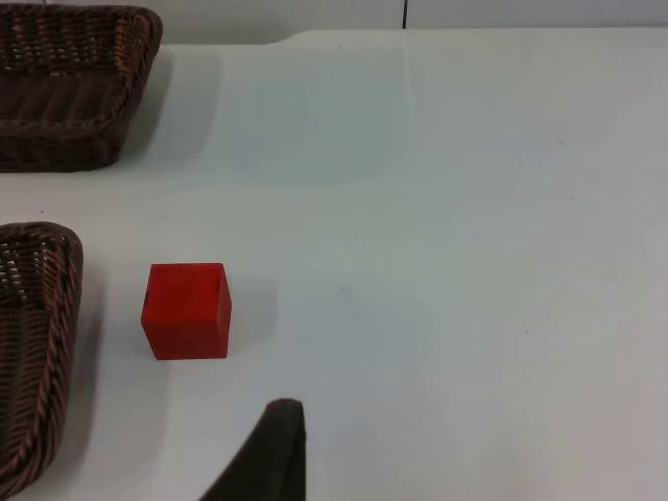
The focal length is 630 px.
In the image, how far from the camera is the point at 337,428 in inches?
16.11

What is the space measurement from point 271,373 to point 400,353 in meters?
0.09

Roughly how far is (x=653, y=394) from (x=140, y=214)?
16.20 inches

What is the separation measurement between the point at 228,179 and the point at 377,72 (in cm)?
21.5

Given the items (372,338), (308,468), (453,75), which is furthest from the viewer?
(453,75)

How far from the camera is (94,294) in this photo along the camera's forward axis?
484 millimetres

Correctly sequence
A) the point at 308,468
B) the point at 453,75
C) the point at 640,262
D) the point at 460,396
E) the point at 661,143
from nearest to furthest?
the point at 308,468, the point at 460,396, the point at 640,262, the point at 661,143, the point at 453,75

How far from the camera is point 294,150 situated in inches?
23.21

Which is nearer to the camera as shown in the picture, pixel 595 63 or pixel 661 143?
pixel 661 143

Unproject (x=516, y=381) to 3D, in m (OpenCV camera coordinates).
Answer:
(0.123, 0.076, 0.430)

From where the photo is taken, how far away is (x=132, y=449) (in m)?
0.40

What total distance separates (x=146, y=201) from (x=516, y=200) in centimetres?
31.6

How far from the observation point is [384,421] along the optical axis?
41.2 cm

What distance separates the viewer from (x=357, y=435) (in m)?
0.41

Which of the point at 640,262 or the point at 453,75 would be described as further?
the point at 453,75

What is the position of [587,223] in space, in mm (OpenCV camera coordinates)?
(208, -36, 524)

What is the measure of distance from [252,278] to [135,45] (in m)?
0.28

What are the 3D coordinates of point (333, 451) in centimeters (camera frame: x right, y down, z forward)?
(0.0, 11.5, 39.9)

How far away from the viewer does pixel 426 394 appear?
16.70 inches

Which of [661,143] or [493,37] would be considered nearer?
[661,143]

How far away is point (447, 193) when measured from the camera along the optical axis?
550 mm

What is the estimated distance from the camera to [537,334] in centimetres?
45.4

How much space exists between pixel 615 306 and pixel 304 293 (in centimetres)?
22.9
